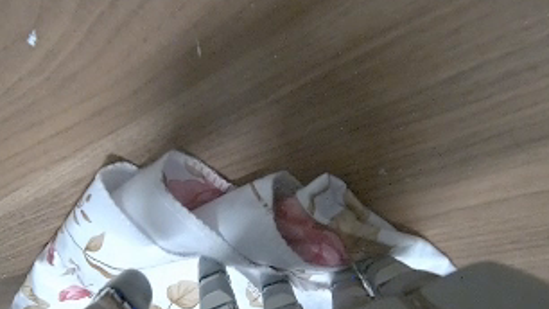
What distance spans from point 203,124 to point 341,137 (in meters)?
0.051

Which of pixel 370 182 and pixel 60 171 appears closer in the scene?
pixel 370 182

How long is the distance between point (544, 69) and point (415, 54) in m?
0.031

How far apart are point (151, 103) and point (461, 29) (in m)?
0.102

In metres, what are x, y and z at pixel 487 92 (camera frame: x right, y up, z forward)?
(0.058, 0.015, 0.125)

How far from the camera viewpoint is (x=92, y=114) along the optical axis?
6.37 inches

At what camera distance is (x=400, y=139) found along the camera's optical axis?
14.1 centimetres

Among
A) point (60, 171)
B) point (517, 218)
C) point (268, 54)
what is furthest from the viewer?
point (60, 171)

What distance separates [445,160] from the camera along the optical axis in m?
0.144

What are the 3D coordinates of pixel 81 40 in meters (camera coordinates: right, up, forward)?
(-0.068, 0.036, 0.138)

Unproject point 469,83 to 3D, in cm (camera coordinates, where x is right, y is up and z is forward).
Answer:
(5.3, 1.7, 12.4)

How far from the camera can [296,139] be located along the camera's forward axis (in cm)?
14.9

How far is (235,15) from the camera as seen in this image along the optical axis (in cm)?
12.2

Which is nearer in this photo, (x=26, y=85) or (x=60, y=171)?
(x=26, y=85)

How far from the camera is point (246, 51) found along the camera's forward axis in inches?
5.09

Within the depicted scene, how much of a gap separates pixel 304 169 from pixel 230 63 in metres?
0.045

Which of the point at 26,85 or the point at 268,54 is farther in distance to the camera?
the point at 26,85

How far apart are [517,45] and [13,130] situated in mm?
197

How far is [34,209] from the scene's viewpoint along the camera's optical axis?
22.8cm

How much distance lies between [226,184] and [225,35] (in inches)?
2.36

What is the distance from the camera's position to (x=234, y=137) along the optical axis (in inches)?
6.07

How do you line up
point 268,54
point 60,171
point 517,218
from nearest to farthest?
point 268,54, point 517,218, point 60,171

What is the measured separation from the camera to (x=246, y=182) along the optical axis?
166mm
